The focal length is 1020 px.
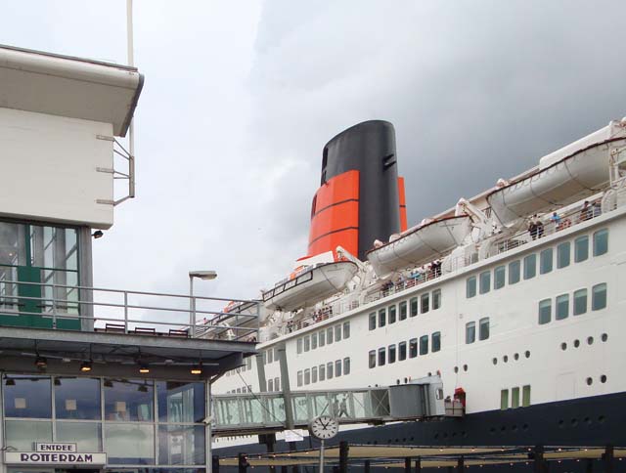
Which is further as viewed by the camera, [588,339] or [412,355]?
[412,355]

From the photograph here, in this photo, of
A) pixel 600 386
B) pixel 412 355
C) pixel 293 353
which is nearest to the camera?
pixel 600 386

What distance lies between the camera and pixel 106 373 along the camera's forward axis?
16.2 meters

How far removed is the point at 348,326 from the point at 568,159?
14007mm

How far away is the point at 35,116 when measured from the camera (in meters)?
17.3

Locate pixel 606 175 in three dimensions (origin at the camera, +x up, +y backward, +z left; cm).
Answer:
(190, -3178, -915)

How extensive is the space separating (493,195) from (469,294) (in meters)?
3.50

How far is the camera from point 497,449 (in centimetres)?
2698

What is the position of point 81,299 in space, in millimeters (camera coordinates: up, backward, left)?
(-1034, -16719, 3790)

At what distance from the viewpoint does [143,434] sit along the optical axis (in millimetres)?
16250

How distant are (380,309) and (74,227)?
80.7 feet

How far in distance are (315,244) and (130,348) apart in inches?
1479

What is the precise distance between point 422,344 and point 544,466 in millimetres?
12503

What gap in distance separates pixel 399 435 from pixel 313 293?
9.46 meters

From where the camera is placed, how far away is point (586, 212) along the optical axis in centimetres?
3091

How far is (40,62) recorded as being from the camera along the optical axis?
663 inches

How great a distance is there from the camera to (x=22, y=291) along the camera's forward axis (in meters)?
16.4

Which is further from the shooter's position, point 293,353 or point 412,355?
point 293,353

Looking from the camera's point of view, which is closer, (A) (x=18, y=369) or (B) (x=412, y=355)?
(A) (x=18, y=369)

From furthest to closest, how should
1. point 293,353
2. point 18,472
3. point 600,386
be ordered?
point 293,353
point 600,386
point 18,472

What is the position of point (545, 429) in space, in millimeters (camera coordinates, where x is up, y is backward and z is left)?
(-5822, -30750, -7001)

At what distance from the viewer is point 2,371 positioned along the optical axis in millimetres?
15445

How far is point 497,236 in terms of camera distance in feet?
116
